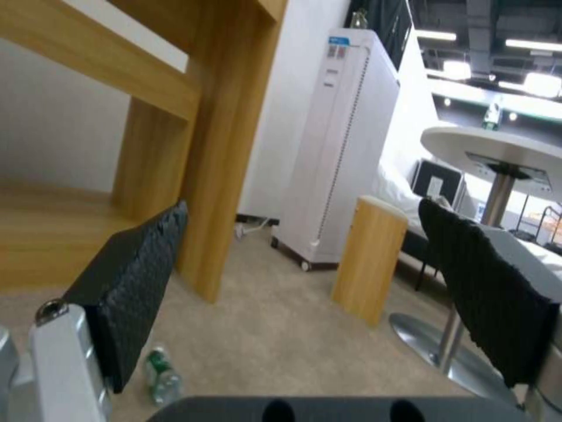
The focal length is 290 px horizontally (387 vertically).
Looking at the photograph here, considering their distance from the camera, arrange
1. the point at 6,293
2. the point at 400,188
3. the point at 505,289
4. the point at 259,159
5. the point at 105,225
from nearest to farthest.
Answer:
the point at 505,289
the point at 6,293
the point at 105,225
the point at 259,159
the point at 400,188

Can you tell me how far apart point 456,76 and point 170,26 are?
680.4 cm

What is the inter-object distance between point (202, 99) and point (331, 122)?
767mm

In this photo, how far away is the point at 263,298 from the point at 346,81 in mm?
934

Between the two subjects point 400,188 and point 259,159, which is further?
point 400,188

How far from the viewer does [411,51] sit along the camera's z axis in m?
3.357

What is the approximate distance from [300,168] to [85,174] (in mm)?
1004

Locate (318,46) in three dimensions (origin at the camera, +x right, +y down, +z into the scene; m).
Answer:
(0.251, -0.886, 2.037)

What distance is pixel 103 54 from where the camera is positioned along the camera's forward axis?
24.72 inches

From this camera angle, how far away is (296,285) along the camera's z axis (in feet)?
4.364

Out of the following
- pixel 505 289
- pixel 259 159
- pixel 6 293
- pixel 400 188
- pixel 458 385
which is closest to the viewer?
pixel 505 289

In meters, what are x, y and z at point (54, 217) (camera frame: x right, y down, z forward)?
(-0.621, 0.014, 0.758)

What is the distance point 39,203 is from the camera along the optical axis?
0.794 m

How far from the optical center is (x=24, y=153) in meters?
0.933

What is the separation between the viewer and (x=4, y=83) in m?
0.857

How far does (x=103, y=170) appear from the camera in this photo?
1129 millimetres

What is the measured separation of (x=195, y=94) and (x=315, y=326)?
2.391ft

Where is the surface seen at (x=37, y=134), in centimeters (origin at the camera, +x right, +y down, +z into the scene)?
(-83.2, -19.3, 94.5)

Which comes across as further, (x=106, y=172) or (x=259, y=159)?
(x=259, y=159)

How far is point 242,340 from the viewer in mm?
802

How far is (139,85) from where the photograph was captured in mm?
704

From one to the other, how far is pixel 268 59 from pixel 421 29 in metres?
6.049

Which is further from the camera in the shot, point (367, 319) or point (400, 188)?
point (400, 188)
